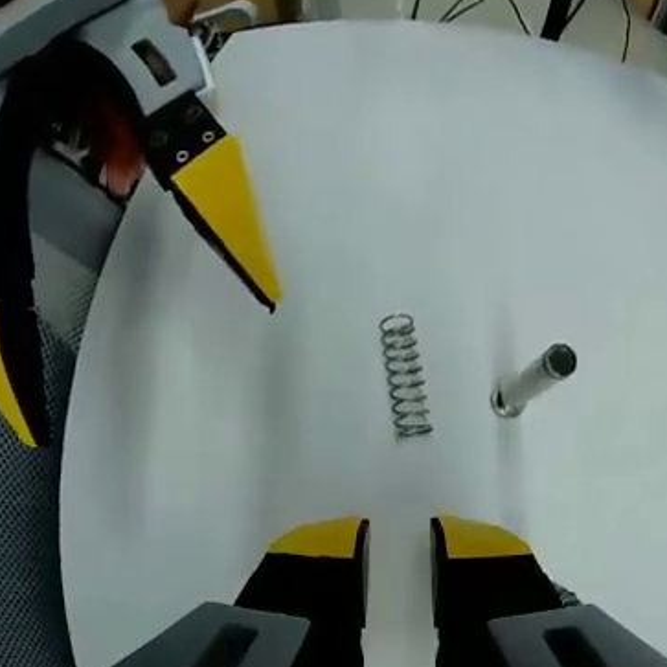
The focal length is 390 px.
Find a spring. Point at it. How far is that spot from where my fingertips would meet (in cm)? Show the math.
Where the fingertips would meet: at (398, 528), depth ≈ 12.5 cm
Spring: at (397, 327), depth ≈ 17.9 cm
Ahead = object depth − fingertip depth = 17.9 − 12.5 = 5.4 cm
Right of the fingertips ≈ 0.1 cm
Down from the fingertips ≈ -7.2 cm
Distance = √(ahead² + right² + down²) = √(5.4² + 0.1² + (-7.2)²) = 9.0 cm
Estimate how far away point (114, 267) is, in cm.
18.9
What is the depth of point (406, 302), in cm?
18.4
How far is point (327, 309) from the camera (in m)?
0.181
